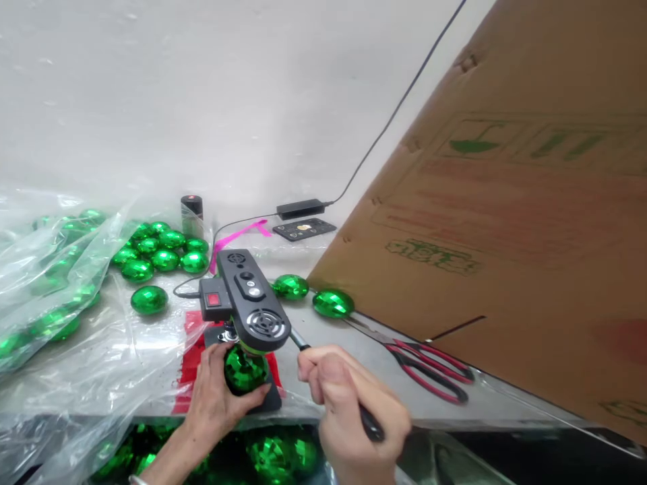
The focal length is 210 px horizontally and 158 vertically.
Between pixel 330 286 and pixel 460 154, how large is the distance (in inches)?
13.71

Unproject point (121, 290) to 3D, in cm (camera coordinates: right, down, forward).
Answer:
(-43.5, 15.5, 34.8)

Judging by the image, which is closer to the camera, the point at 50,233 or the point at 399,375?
the point at 50,233

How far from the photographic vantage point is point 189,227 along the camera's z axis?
1.708 ft

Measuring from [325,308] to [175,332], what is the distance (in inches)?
12.20

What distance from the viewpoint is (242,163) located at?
1.943ft

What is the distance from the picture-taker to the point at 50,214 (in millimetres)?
295

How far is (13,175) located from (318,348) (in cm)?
87.6

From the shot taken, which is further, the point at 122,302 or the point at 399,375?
the point at 399,375

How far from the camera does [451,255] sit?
436 millimetres

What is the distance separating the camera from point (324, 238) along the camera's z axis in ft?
1.953

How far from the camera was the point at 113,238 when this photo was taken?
0.253m

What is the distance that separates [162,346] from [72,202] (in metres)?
0.594

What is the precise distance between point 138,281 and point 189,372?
26.8cm

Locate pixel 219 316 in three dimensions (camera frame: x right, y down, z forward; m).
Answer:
(-0.102, 0.109, 0.210)

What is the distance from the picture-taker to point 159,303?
1.087ft

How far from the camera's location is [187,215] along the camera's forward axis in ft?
1.548

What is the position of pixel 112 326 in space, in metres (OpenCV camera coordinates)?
(-0.379, 0.225, 0.282)

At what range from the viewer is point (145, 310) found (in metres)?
0.307

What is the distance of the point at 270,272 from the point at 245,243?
151mm
